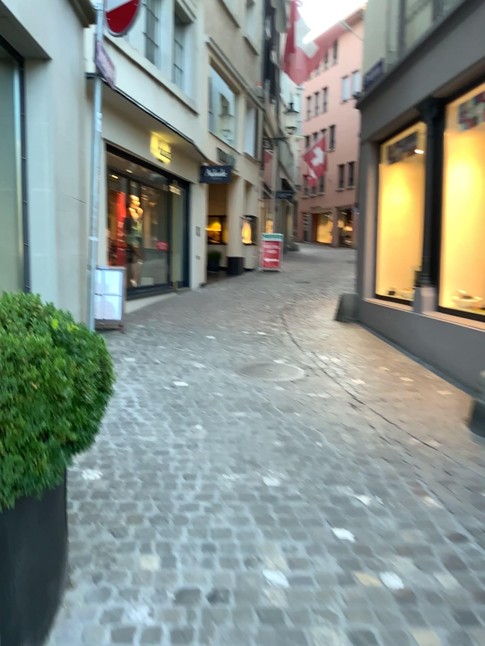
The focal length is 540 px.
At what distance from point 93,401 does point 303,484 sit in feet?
5.62

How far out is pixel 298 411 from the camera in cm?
422

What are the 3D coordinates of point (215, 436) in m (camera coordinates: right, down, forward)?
(-0.18, 0.81, 3.60)

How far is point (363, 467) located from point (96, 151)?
3094 mm

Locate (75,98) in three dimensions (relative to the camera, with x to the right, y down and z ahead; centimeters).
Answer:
(-121, -159, 392)

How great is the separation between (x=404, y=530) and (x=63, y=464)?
1.76m

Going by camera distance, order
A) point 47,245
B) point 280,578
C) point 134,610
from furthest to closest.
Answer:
1. point 47,245
2. point 280,578
3. point 134,610

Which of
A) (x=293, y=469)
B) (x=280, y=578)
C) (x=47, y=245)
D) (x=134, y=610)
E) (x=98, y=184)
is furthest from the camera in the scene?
(x=98, y=184)

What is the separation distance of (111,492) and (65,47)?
3.02m

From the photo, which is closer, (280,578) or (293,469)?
(280,578)

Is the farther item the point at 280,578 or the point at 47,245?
the point at 47,245

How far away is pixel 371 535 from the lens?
8.13 feet

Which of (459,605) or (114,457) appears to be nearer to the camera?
(459,605)

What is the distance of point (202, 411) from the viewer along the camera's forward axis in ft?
13.5

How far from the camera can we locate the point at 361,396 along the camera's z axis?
4660 mm

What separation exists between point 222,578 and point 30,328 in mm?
1262

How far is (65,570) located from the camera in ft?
6.27

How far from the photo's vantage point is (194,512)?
2609 mm

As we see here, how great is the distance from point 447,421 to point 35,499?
3.31 meters

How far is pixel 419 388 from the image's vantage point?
493cm

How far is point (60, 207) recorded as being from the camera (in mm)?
3926

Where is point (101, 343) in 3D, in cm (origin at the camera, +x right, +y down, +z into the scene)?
(-43, 8, 166)

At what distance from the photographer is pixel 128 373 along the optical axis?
499 cm
